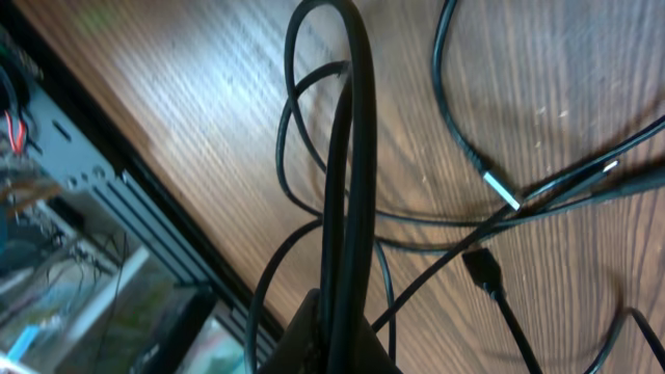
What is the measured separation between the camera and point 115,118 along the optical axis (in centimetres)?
25.2

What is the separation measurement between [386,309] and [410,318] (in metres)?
0.024

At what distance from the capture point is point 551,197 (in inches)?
7.82

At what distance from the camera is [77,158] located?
249mm

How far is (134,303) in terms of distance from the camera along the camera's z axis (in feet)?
5.220

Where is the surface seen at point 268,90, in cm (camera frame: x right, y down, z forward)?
(-3.9, -5.9, 20.5)

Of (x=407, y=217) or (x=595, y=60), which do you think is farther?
(x=407, y=217)

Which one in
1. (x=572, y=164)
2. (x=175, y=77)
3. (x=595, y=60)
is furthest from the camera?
(x=175, y=77)

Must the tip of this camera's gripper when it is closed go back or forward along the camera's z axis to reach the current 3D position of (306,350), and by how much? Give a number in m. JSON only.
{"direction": "back", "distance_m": 0.034}

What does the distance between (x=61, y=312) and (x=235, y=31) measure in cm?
264.2

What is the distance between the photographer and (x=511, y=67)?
16.2cm

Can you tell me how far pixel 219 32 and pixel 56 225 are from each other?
8.043ft

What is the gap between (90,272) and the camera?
226.5cm

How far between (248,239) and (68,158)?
0.492 ft

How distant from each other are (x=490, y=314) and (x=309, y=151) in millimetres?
202

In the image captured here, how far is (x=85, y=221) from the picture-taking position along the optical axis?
1908 mm

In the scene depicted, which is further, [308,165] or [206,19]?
[308,165]

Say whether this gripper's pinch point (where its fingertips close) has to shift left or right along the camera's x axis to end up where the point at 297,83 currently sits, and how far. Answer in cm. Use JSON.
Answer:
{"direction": "left", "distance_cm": 2.0}

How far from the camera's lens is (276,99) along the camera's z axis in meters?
0.207

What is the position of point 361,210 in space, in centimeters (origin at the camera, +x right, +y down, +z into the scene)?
(0.6, 0.5, 6.9)

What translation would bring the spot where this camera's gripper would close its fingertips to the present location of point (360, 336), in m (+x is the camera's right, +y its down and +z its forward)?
(0.006, -0.005, -0.030)

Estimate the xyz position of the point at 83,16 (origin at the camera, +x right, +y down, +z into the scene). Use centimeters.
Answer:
(-15.4, -10.6, 20.5)

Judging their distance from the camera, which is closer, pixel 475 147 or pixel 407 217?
pixel 475 147

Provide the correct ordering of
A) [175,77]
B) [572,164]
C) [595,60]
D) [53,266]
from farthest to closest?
[53,266], [175,77], [572,164], [595,60]

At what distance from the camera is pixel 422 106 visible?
18.5cm

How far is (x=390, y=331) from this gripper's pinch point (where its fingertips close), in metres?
0.264

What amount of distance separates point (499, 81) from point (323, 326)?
15.3 cm
